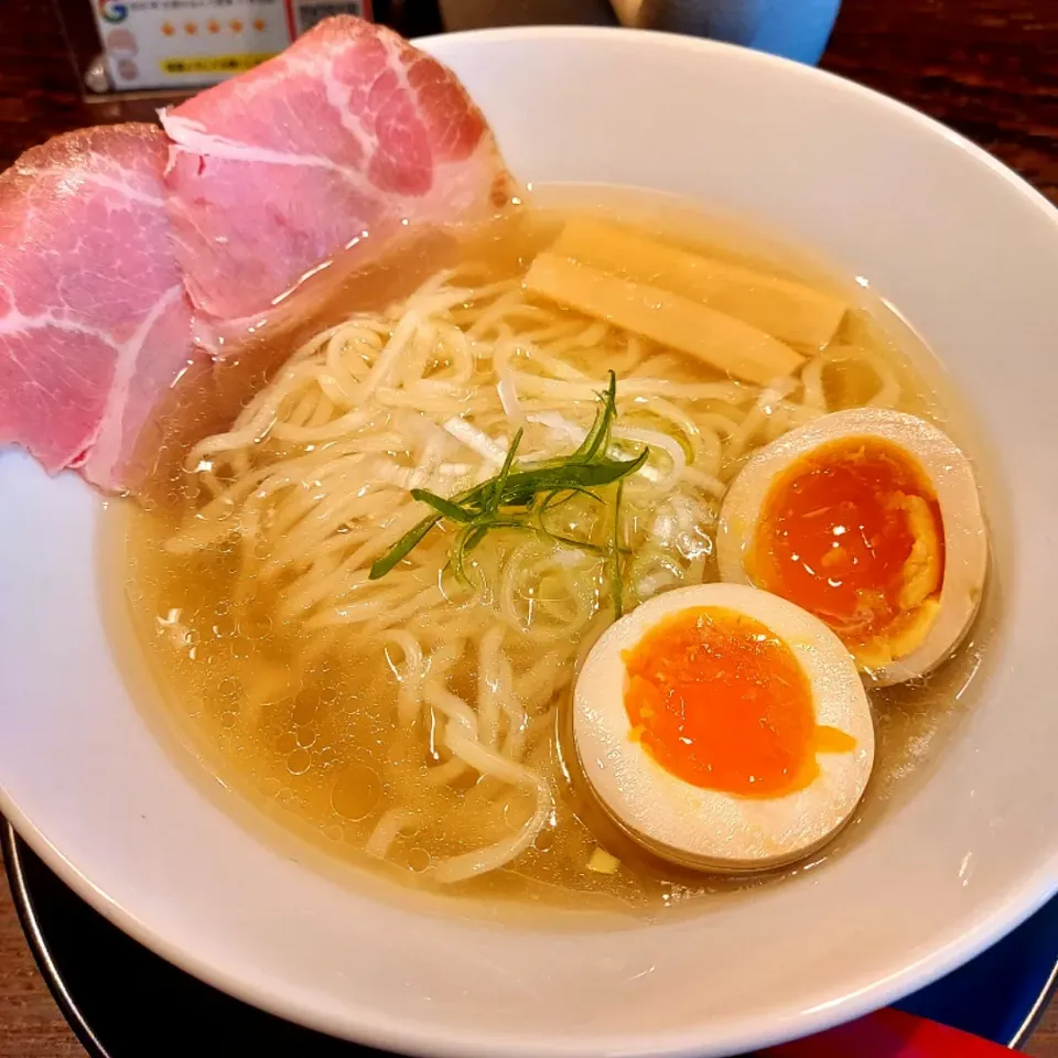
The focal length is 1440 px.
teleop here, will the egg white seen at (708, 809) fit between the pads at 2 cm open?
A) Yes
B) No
B
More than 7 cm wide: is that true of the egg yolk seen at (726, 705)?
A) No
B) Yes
A
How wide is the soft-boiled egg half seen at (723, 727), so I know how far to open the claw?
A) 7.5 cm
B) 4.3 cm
B
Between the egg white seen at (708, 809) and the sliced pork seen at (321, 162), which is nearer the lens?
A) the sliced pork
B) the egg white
B
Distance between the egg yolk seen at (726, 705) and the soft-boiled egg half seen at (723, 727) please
0.3 cm
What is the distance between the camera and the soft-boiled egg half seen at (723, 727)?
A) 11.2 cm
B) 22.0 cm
B
